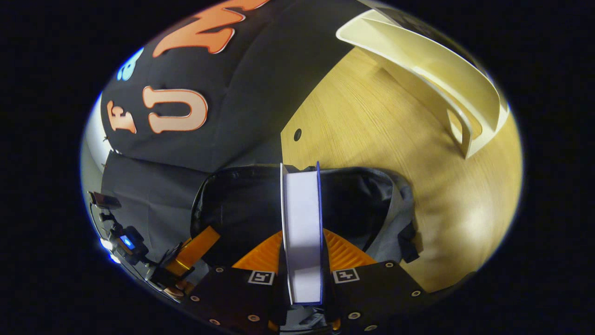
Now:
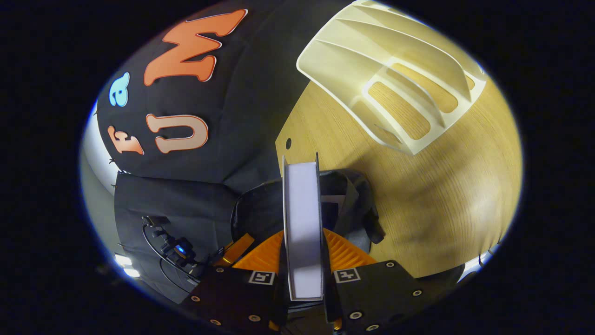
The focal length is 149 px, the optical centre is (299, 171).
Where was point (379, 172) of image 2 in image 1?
[420, 175]
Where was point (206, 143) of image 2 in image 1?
[203, 125]
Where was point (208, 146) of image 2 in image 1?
[205, 129]
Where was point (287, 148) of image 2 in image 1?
[295, 139]
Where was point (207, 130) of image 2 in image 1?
[206, 110]
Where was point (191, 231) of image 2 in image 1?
[176, 223]
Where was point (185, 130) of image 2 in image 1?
[182, 107]
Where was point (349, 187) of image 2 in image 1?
[393, 188]
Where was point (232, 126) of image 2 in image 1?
[235, 108]
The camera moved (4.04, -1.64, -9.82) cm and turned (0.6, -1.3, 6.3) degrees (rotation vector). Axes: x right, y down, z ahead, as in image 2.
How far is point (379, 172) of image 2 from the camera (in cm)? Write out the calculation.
In image 1: (420, 175)
Lens distortion: too large to triangulate
Depth by eye ≈ 28.7 cm
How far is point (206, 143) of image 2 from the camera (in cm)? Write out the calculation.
In image 1: (203, 125)
Lens distortion: too large to triangulate
Depth by eye ≈ 65.1 cm
